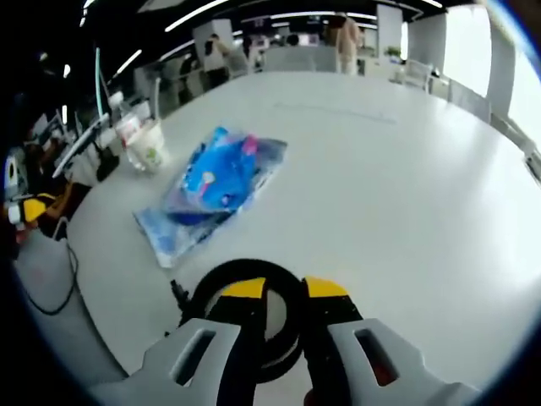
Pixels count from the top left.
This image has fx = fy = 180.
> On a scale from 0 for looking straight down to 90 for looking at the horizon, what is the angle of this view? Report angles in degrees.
Approx. 40°
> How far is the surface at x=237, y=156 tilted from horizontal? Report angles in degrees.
Approx. 10°
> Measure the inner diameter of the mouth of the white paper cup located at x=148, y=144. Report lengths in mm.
Approx. 60 mm
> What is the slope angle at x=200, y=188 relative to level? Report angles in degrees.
Approx. 64°
